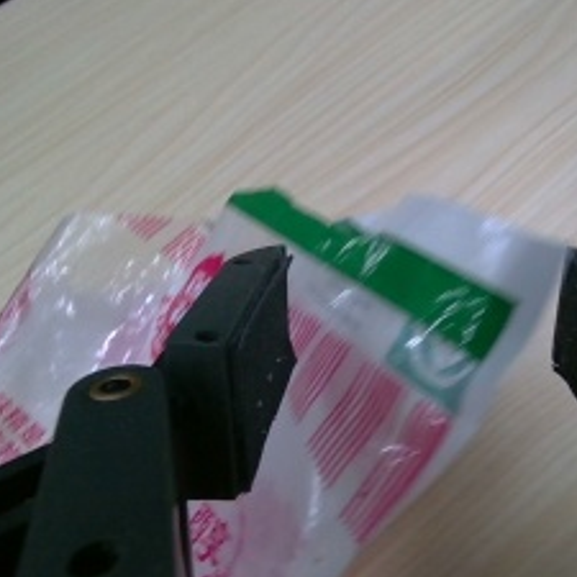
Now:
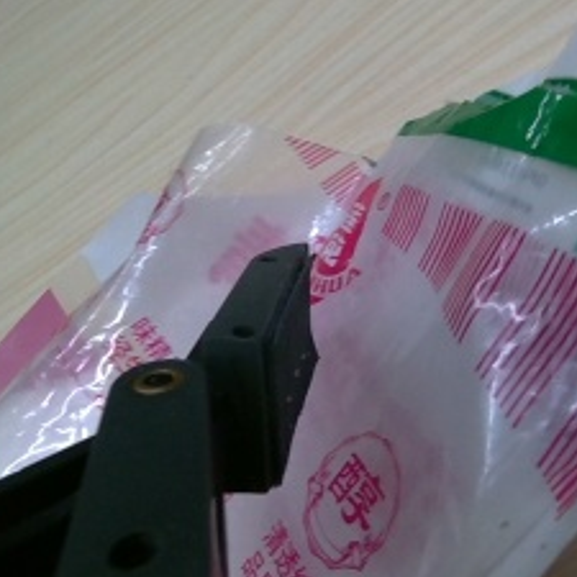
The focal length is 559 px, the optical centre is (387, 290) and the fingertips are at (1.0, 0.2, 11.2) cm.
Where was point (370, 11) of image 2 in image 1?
[252, 125]
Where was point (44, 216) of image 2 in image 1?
out of view
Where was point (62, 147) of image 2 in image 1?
out of view
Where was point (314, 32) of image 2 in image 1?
[204, 142]
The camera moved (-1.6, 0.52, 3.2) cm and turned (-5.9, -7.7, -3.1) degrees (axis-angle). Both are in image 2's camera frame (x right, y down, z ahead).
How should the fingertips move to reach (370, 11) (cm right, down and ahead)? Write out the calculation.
Same point in image 1: (252, 125)
Lens distortion: small
Corrected for the turn = (252, 125) rotated by (5.9, 7.7, 3.1) degrees = (337, 59)
Shift in y = 59 - 11 = 48 px
Pixels from centre = 59 - 290 = -231 px
Depth = (focal length * move down - pixels from centre * move ahead) / shift = (559 * 0.52 - (-231) * 3.2) / 48 = (290.68 - (-739.2)) / 48 = 1029.88 / 48 = 21.5 cm
Right of the camera = (x - centre x) * depth / focal length = (370 - 387) * 21.5 / 559 = -0.7 cm
Down from the camera = (y - centre y) * depth / focal length = (11 - 290) * 21.5 / 559 = -10.7 cm
From the fingertips = (right, down, depth) - fingertips = (-0.7, -10.7, 21.5) - (1.0, 0.2, 11.2) = (-1.7, -10.9, 10.3) cm
Between the fingers? no
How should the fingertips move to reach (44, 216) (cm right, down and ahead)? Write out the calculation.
Same point in image 1: out of view, so can't triangulate
Depth: about 22.1 cm
Right of the camera = (x - centre x) * depth / focal length = (44 - 387) * 22.1 / 559 = -13.6 cm
Down from the camera = (y - centre y) * depth / focal length = (216 - 290) * 22.1 / 559 = -2.9 cm
From the fingertips = (right, down, depth) - fingertips = (-13.6, -2.9, 22.1) - (1.0, 0.2, 11.2) = (-14.6, -3.1, 10.9) cm
Between the fingers? no
